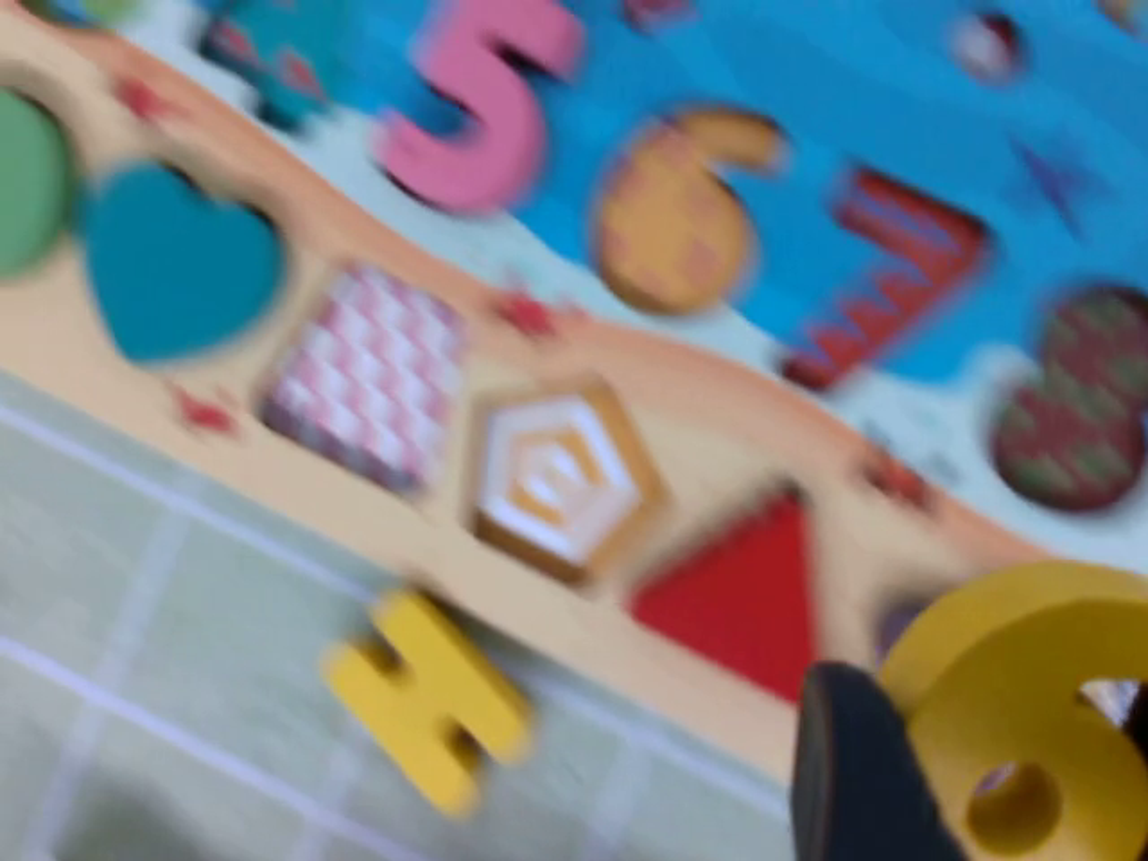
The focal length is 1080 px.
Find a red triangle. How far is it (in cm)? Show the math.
Position in the image: (730, 601)
Edges: (710, 659), (799, 493)
Apparent span = sqrt((799 - 710)^2 + (659 - 493)^2) = 188 px
True span ≈ 3.4 cm
Depth = focal length * true span / apparent span = 1080 * 3.4 / 188 = 19.5 cm
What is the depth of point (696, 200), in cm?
19.6
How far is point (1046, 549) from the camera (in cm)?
19.1
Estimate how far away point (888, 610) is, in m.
0.193
